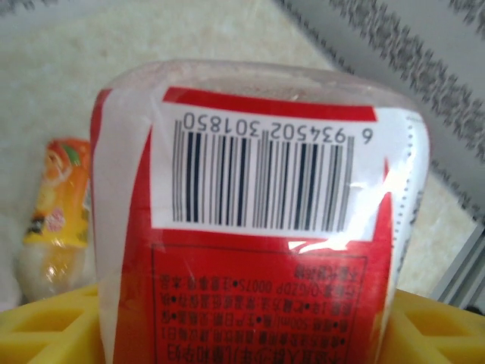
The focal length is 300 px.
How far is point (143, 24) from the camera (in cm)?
51.1
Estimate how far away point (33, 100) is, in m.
0.413
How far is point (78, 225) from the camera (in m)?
0.325
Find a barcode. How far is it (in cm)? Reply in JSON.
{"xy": [263, 182], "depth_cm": 4.5}
